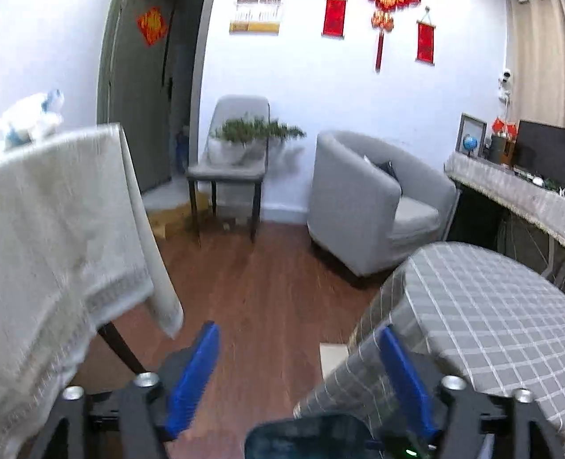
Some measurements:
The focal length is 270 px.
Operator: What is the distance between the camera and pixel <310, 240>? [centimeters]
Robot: roughly 166.3 cm
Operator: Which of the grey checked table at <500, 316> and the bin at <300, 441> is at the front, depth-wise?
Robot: the grey checked table
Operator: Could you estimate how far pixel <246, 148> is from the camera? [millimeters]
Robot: roughly 1459 mm
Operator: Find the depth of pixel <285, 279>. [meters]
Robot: roughly 1.265 m
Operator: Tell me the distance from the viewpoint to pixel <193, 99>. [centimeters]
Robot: roughly 158.6 cm
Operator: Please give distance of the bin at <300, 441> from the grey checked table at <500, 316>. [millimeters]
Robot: roughly 450 mm
